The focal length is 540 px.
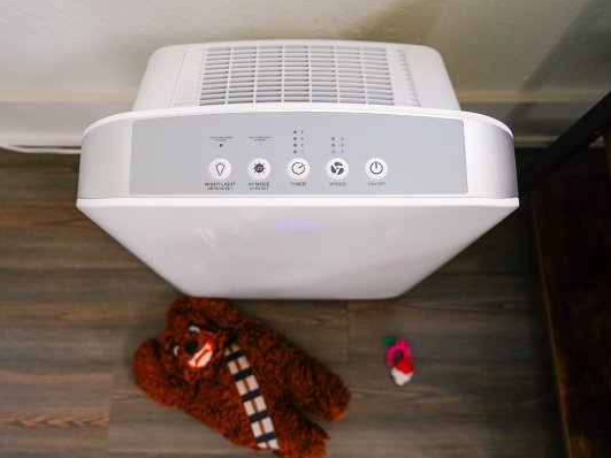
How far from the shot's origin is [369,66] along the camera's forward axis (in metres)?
0.63

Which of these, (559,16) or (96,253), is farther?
(96,253)

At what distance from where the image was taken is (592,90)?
1.00m

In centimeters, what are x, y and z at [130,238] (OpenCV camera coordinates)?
(-21, 1, 64)

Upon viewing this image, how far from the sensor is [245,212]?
536 mm

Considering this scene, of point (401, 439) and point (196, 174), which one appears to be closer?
point (196, 174)

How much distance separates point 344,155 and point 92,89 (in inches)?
24.6

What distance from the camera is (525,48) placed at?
0.86 metres

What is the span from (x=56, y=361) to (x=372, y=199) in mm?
795

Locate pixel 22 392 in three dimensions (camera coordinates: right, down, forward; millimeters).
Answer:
(-536, 310, 1009)

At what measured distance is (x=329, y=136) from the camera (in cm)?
52

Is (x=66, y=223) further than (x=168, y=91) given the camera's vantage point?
Yes

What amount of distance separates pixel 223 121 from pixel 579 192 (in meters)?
0.81

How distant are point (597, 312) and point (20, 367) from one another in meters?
1.08

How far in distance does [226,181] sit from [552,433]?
0.84 meters

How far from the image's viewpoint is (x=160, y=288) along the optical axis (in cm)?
107

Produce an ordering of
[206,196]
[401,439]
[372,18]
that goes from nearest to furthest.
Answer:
1. [206,196]
2. [372,18]
3. [401,439]

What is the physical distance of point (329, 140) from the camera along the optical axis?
520mm

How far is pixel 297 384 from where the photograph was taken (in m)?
0.97

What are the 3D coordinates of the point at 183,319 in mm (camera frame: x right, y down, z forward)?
(-227, 168, 999)

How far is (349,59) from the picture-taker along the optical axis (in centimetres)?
64

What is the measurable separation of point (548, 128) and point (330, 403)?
0.69 m

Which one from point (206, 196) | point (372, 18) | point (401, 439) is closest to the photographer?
point (206, 196)
